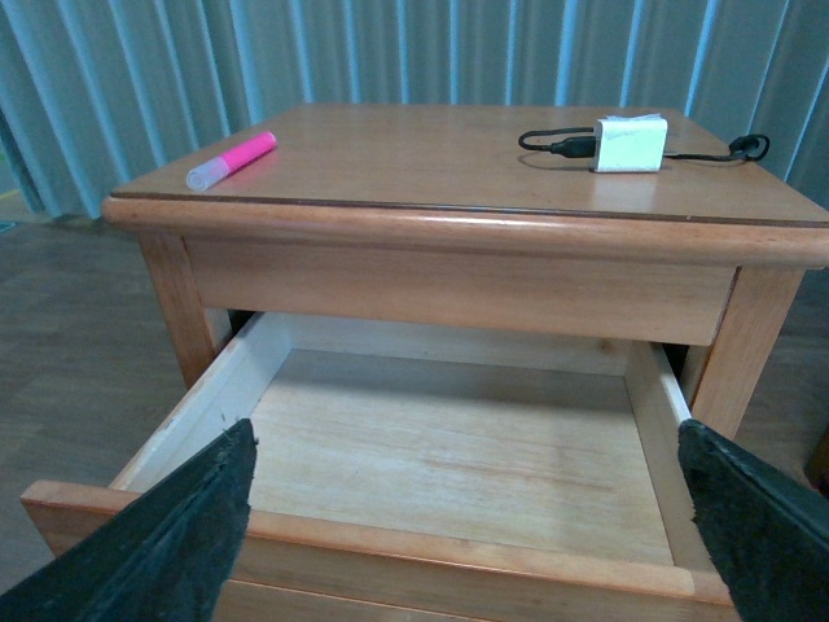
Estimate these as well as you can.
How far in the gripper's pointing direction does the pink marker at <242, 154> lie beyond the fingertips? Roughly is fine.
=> 34 cm.
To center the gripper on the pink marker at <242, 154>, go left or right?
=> Left.
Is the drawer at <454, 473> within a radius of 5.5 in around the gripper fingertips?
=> Nope.
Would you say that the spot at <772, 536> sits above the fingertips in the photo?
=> Nope.
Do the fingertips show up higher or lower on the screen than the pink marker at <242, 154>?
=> Lower.
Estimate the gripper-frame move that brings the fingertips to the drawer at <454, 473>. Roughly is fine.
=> Right 2 cm, then down 23 cm, then forward 21 cm.
